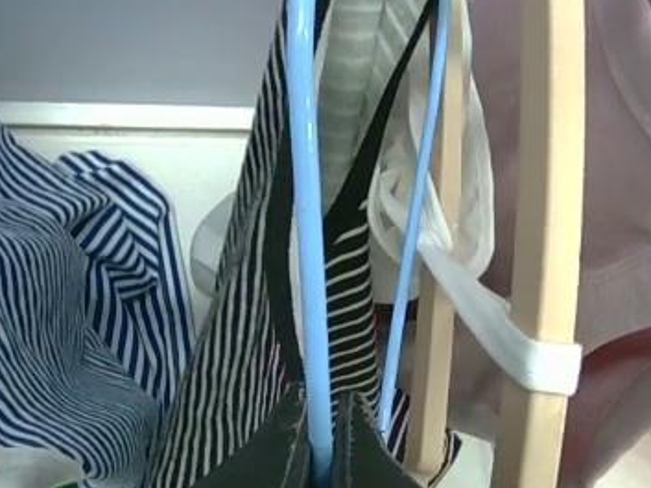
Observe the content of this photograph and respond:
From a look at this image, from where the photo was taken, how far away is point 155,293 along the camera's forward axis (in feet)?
1.813

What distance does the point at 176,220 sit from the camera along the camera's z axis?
599 millimetres

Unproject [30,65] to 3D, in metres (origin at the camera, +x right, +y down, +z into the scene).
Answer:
(-0.226, -0.136, 0.580)

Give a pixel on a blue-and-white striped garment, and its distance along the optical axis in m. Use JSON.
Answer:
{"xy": [8, 297], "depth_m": 0.283}

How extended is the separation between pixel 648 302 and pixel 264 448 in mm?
145

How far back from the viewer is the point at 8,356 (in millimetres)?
264

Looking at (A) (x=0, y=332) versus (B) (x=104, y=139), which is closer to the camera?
(A) (x=0, y=332)

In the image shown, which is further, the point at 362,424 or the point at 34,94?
the point at 34,94

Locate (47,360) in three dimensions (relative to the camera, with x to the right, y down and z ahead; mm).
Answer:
(-118, 50, 309)

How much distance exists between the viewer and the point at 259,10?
537mm

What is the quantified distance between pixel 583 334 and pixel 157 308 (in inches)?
14.91

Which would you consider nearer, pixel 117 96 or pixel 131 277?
pixel 131 277

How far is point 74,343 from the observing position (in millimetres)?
369

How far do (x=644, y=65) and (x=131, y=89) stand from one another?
0.478 m

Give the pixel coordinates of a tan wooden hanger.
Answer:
(552,150)

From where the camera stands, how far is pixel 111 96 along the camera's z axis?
62.5 centimetres

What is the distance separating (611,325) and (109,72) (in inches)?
18.98

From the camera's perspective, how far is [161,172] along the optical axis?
0.616 m

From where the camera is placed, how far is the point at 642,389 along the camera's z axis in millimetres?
236
